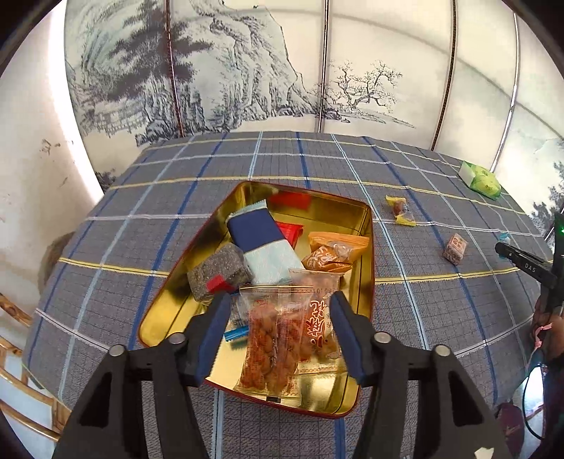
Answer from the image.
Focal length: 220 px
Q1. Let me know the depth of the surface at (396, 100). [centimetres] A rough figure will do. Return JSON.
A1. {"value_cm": 58}

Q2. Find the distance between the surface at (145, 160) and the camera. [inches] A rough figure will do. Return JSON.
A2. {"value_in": 19}

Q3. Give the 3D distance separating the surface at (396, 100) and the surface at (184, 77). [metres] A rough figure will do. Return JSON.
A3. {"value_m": 0.73}

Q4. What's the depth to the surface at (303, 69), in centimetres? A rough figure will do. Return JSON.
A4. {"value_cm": 53}

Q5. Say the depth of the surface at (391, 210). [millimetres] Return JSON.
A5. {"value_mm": 327}

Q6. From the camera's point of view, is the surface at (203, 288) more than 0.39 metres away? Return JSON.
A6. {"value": false}

